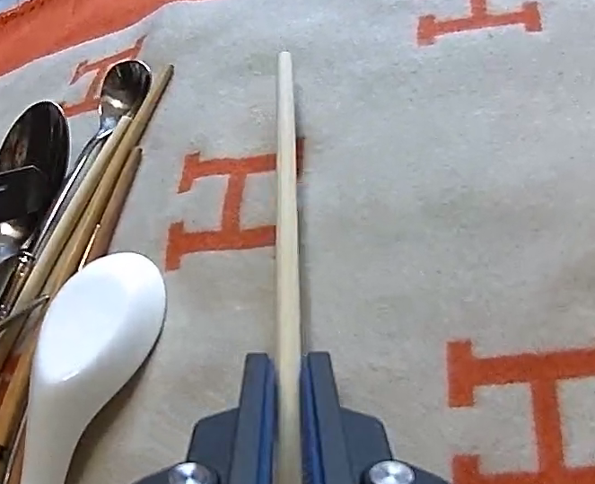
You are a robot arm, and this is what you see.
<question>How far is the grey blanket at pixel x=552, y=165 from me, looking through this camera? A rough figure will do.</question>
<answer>142 millimetres.</answer>
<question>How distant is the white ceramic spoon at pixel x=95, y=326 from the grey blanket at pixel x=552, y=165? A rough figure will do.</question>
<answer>139 millimetres.</answer>
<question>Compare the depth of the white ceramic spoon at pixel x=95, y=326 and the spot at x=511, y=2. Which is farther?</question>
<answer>The spot at x=511, y=2.</answer>
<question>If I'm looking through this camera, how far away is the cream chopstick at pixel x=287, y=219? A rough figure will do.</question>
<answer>156 millimetres.</answer>
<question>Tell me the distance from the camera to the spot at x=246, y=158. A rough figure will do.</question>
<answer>183 millimetres.</answer>
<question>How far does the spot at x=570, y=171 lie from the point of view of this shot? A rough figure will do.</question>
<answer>139 millimetres.</answer>
